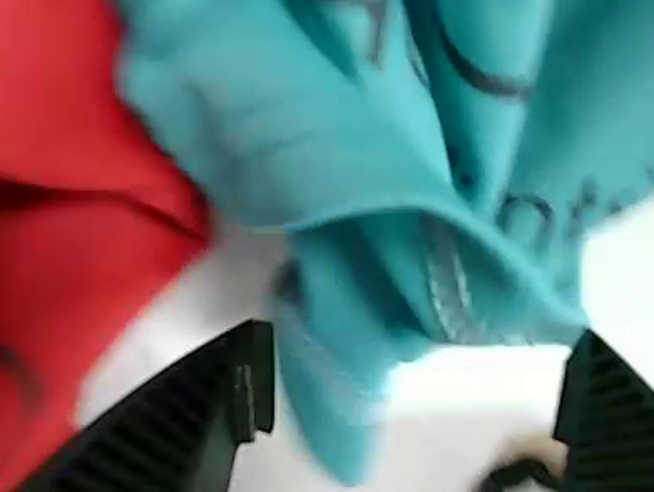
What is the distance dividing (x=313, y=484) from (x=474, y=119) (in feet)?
0.43

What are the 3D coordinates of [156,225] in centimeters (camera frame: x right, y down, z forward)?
(-3.6, -0.4, 16.0)

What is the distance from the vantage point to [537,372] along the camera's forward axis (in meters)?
0.22

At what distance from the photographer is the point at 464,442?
22.9 centimetres

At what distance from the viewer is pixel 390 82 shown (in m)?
0.14

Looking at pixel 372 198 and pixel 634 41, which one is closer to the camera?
pixel 372 198

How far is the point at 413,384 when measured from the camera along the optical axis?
0.708 feet

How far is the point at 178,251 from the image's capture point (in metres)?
0.17

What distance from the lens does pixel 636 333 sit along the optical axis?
0.703 feet

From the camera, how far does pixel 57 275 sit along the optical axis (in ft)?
0.49

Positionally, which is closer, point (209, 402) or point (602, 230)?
point (209, 402)

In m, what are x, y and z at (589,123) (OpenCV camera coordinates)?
(0.059, -0.028, 0.170)

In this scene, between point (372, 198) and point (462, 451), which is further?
point (462, 451)

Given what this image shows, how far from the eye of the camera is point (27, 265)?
0.15 m

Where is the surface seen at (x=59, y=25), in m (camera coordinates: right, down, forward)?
(-0.047, -0.039, 0.131)

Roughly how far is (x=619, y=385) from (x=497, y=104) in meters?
0.06

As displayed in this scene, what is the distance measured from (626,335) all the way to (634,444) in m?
0.12

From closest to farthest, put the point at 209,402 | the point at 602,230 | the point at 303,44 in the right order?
the point at 209,402 < the point at 303,44 < the point at 602,230

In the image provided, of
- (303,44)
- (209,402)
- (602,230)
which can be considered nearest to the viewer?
(209,402)

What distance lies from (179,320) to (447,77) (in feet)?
0.31

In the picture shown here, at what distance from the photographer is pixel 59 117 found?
133 mm

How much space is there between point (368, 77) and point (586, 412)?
0.07m
